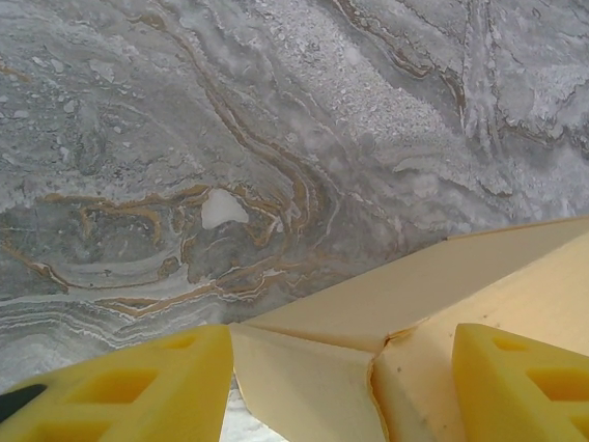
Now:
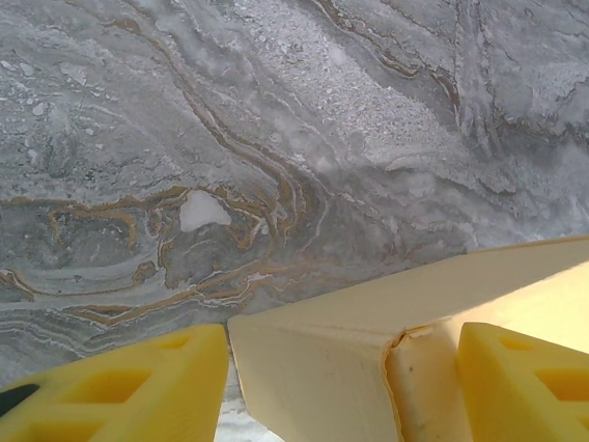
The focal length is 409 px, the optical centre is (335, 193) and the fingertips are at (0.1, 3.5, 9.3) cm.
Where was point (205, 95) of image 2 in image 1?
[226, 94]
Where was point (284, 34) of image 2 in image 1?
[302, 33]
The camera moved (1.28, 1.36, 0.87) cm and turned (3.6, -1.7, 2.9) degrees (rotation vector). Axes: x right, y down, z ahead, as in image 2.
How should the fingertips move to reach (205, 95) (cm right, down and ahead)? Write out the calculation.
Same point in image 1: (226, 94)
Lens distortion: small
Without the rotation = (226, 94) rotated by (-3.6, 1.7, -2.9) degrees = (236, 127)
Disparity in y = 127 − 95 = 32 px
Pixels from centre = 127 − 193 = -66 px
Depth = (focal length × move down − pixels from centre × move ahead) ÷ disparity = (409 × 1.36 − (-66) × 0.87) ÷ 32 = (556.24 − (-57.42)) ÷ 32 = 613.66 ÷ 32 = 19.2 cm
Right of the camera = (x − centre x) × depth ÷ focal length = (205 − 335) × 19.2 ÷ 409 = -6.1 cm
Down from the camera = (y − centre y) × depth ÷ focal length = (95 − 193) × 19.2 ÷ 409 = -4.6 cm
Offset = (right, down, depth) − fingertips = (-6.1, -4.6, 19.2) − (0.1, 3.5, 9.3) = (-6.2, -8.1, 9.9) cm
Is that point where the fingertips would close? no
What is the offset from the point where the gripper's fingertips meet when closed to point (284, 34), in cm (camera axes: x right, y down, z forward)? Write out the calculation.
Same point in image 1: (302, 33)
Lens distortion: small
Without the rotation = (302, 33) rotated by (-3.6, 1.7, -2.9) degrees = (308, 64)
Disparity in y = 64 − 34 = 30 px
Pixels from centre = 64 − 193 = -129 px
Depth = (focal length × move down − pixels from centre × move ahead) ÷ disparity = (409 × 1.36 − (-129) × 0.87) ÷ 30 = (556.24 − (-112.23)) ÷ 30 = 668.47 ÷ 30 = 22.3 cm
Right of the camera = (x − centre x) × depth ÷ focal length = (284 − 335) × 22.3 ÷ 409 = -2.8 cm
Down from the camera = (y − centre y) × depth ÷ focal length = (34 − 193) × 22.3 ÷ 409 = -8.7 cm
Offset = (right, down, depth) − fingertips = (-2.8, -8.7, 22.3) − (0.1, 3.5, 9.3) = (-2.9, -12.2, 13.0) cm
Is that point where the fingertips would close? no
